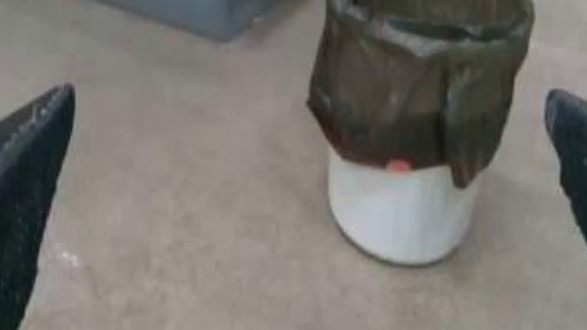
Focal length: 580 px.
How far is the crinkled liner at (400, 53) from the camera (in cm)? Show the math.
Actual size ≈ 21.2 cm
Endpoints: (322, 34), (513, 81)
Size in pixels = √((513 − 322)² + (81 − 34)²) = 197 px
Depth = focal length × actual size / size in pixels = 580 × 21.2 / 197 = 62.4 cm
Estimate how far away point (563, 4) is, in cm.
132.5
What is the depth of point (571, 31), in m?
1.225
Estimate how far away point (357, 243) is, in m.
0.738
